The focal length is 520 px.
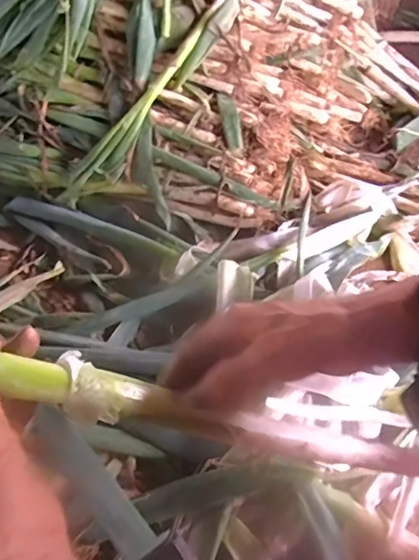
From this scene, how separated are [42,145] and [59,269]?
29.5 cm

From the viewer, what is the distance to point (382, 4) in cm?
139.2

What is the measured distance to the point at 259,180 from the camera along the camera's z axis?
3.387 feet

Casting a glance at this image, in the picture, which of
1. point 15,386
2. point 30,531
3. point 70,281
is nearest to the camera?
point 30,531

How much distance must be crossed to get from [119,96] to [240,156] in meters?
0.28

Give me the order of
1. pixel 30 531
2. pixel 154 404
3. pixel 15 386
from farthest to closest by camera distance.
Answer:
pixel 154 404 > pixel 15 386 > pixel 30 531

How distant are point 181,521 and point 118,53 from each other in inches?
35.33

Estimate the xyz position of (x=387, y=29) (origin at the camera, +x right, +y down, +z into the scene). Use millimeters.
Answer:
(505, -710, 1444)

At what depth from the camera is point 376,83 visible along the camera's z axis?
1261 millimetres

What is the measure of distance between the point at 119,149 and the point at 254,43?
0.36 meters

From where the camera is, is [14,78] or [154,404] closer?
[154,404]

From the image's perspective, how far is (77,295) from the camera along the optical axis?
96.9cm

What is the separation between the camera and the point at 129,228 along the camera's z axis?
1.05 metres

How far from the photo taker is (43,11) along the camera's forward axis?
3.461 feet

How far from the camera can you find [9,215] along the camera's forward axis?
110.7 cm

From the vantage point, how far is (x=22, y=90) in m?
1.10

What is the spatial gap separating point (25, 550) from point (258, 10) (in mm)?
1159

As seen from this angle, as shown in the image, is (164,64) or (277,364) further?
(164,64)

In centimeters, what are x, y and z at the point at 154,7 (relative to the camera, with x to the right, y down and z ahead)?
(-11.4, -56.1, 104.6)

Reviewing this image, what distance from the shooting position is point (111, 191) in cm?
108.7

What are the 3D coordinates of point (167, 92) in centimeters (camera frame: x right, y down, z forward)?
(-8.7, -38.9, 106.0)

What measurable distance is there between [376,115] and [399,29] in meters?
0.42
